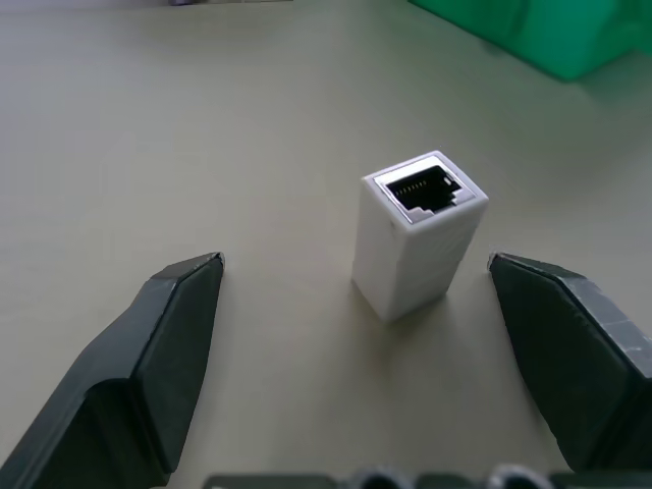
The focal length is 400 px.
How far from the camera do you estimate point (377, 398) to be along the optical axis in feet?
0.286

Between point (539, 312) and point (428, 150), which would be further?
point (428, 150)

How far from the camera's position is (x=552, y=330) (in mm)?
77

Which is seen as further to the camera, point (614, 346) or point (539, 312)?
point (539, 312)

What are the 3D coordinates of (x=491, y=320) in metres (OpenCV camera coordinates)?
(0.042, 0.019, 0.101)

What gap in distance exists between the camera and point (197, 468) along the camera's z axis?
77 mm

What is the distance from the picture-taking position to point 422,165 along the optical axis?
8.7cm

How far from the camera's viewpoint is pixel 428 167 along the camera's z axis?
87 mm

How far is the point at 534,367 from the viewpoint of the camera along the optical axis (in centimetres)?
8.4

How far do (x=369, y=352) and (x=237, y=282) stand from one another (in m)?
0.037

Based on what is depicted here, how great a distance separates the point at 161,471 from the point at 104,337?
0.082ft

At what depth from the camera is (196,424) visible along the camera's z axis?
0.268 ft

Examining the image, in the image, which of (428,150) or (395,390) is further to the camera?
(428,150)

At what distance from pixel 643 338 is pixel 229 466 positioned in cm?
7.5

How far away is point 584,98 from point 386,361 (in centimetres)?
14.7

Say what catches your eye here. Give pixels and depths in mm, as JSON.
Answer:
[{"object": "upright white coupler", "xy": [418, 235], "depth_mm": 76}]

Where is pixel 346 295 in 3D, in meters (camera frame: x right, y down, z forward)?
(0.005, 0.013, 0.103)

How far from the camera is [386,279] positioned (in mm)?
87
